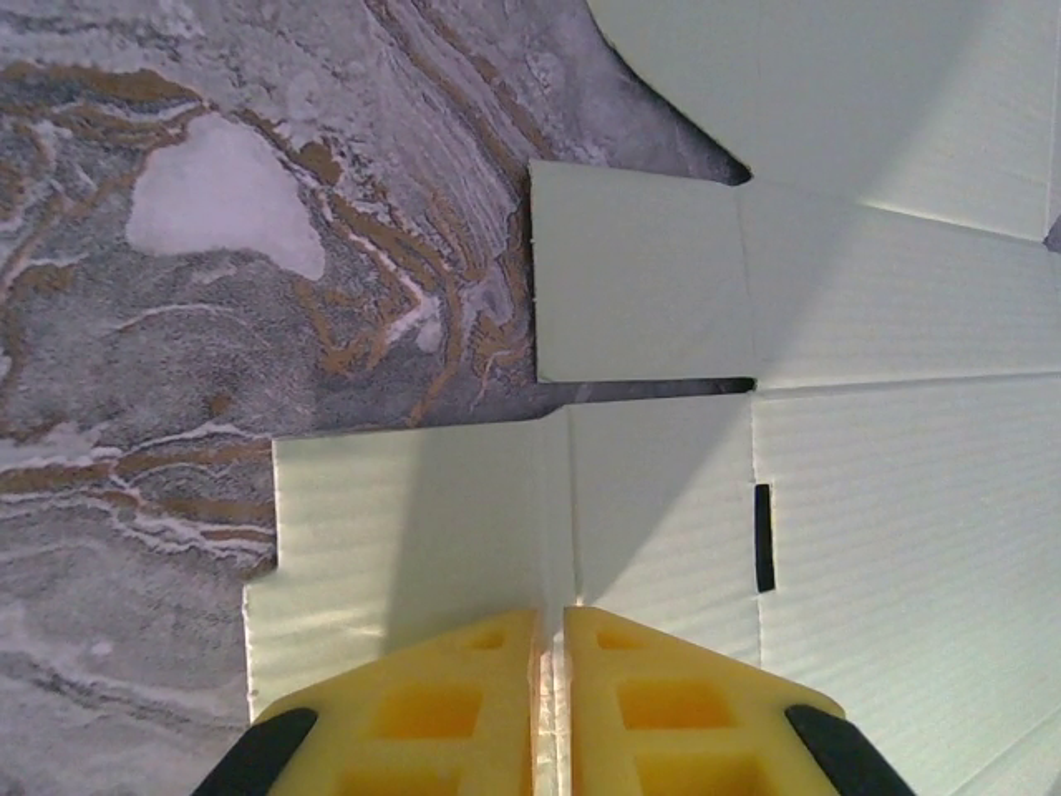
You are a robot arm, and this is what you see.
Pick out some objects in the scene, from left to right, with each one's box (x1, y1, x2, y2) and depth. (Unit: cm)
1. white cardboard sheet: [532, 163, 1061, 388], 11.0 cm
2. white cardboard sheet: [590, 0, 1059, 242], 16.5 cm

